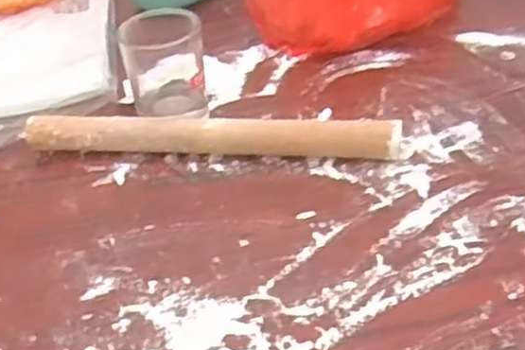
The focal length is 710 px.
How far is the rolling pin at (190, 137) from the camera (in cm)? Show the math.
Endpoints: (24, 134), (402, 139)
Real size ≈ 29.1 cm
Apparent size = √((402 − 24)² + (139 − 134)²) = 378 px
Depth = focal length × real size ÷ apparent size = 710 × 29.1 ÷ 378 = 54.7 cm
